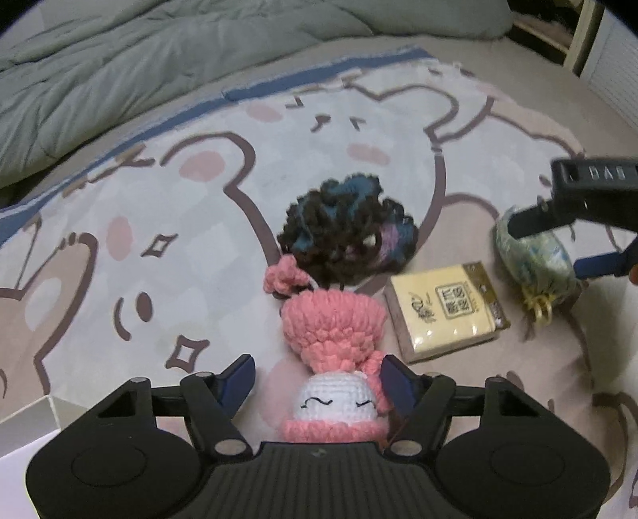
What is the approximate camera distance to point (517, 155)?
0.902 ft

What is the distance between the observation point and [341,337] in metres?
0.154

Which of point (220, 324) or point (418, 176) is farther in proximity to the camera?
point (418, 176)

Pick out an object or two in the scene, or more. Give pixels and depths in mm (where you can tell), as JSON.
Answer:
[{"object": "cartoon-bear blanket", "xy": [199, 224], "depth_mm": 231}, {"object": "rumpled grey-green duvet", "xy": [120, 60]}]

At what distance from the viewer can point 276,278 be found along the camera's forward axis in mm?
183

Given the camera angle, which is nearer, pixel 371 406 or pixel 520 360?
pixel 371 406

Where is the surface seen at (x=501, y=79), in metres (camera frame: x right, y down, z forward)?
(0.372, -0.432, 0.403)

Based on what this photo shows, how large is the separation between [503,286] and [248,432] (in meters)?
0.214

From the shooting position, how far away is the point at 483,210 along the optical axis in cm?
24.0

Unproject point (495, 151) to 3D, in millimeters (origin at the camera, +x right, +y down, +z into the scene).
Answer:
(209, -166, 277)

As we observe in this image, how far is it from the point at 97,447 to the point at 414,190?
28.0 centimetres

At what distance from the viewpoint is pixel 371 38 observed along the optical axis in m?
0.470

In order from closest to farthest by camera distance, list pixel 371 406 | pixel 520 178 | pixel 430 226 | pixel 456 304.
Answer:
pixel 371 406 < pixel 456 304 < pixel 430 226 < pixel 520 178

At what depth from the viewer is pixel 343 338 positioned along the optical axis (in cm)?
15.4

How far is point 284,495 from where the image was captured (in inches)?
1.84

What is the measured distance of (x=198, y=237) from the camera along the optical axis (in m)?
0.225

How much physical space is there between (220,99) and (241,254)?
0.926ft

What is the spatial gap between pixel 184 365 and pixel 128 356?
0.162 feet
